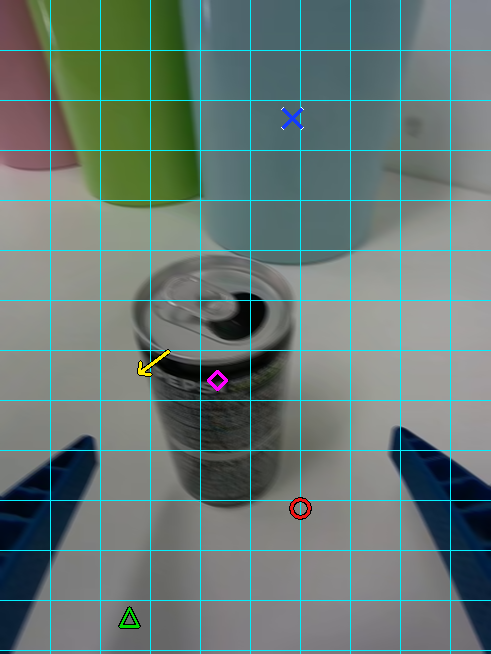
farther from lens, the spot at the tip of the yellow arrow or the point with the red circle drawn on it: The spot at the tip of the yellow arrow.
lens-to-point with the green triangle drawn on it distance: 152 mm.
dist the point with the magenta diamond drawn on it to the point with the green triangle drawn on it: 108 mm.
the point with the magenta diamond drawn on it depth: 118 mm.
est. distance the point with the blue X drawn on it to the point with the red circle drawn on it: 220 mm.
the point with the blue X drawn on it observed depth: 244 mm.
